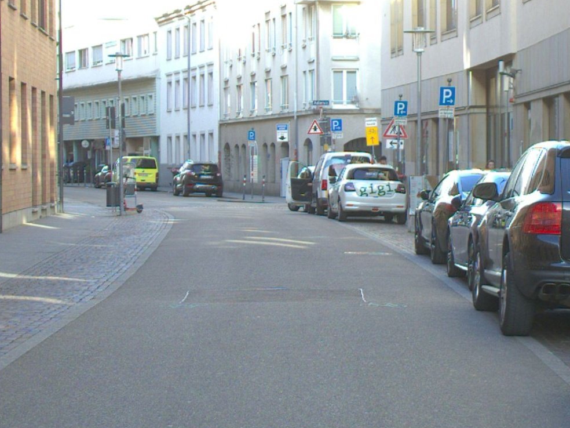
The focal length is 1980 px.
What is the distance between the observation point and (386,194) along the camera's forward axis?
4977 cm

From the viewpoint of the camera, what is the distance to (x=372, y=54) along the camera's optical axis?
3141 inches

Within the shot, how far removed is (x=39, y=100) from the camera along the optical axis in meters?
48.3

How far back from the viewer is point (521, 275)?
17.2 m

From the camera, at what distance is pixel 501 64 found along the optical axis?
52.4m

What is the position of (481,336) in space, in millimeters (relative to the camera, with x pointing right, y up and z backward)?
(1638, -1011, -16624)

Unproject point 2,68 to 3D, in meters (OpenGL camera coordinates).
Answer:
(-5.91, 3.02, -41.43)

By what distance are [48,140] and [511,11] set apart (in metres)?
12.3

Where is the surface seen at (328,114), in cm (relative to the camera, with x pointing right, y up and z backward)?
(148, 340, -6821)

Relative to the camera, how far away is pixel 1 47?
40306mm

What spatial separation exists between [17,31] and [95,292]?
20.5 m

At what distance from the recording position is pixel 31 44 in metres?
47.0

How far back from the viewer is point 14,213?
42.4m

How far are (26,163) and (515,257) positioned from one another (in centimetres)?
2762

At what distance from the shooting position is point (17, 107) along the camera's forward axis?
42142 millimetres

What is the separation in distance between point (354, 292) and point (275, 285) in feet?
4.27
